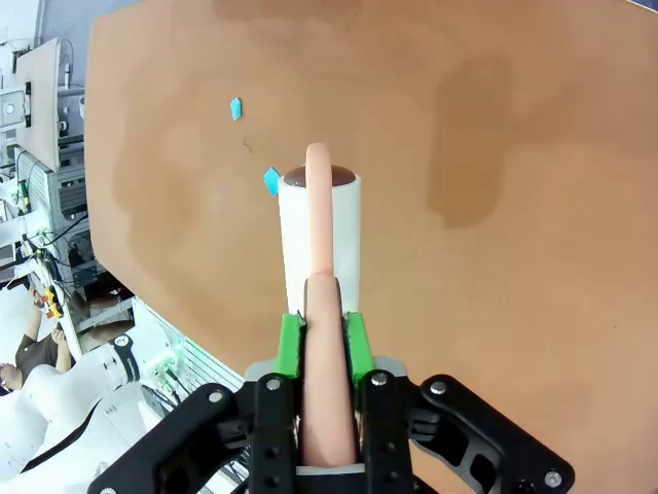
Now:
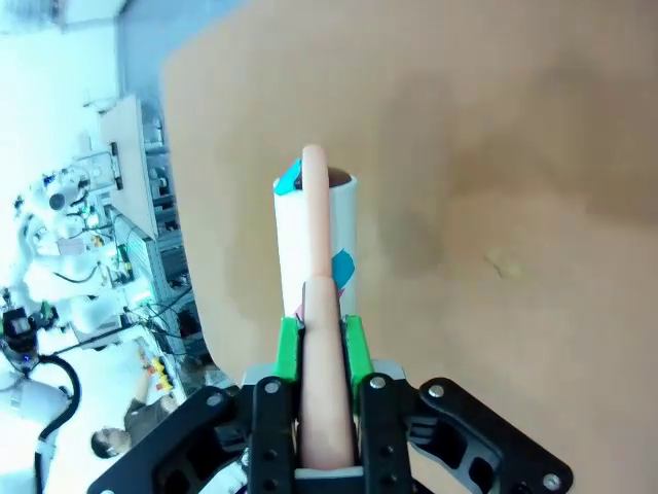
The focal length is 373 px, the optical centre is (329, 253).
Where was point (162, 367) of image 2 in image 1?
[53, 296]
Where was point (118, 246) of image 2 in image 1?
[20, 181]
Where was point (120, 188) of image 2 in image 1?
[29, 126]
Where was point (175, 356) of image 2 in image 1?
[64, 285]
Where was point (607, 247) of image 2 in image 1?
[297, 138]
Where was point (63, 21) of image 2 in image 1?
out of view
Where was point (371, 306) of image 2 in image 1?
[195, 185]
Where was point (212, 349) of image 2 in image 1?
[97, 250]
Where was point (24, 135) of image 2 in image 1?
out of view
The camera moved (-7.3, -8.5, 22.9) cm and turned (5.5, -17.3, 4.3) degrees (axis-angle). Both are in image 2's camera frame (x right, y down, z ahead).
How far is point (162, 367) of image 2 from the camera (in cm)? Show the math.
In image 1: (53, 296)
Lens distortion: too large to triangulate
Depth by eye ≈ 165.0 cm
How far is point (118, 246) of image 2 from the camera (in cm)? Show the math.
In image 1: (20, 181)
Lens distortion: too large to triangulate
Depth by eye ≈ 196.3 cm
